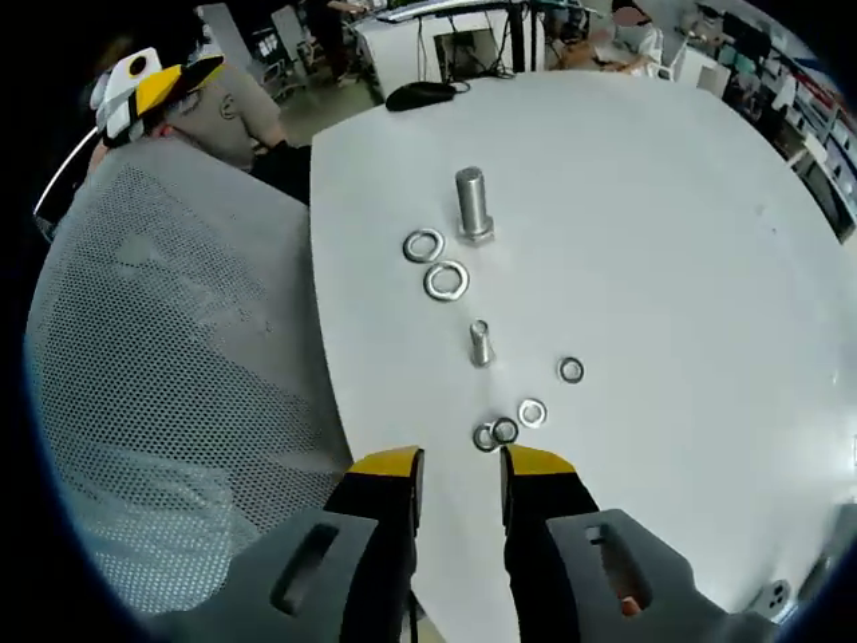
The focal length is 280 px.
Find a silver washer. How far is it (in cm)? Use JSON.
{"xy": [445, 295], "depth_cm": 21.2}
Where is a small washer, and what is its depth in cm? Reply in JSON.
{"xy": [530, 409], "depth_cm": 17.5}
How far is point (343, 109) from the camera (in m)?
2.034
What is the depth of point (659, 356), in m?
0.172
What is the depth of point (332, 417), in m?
0.234
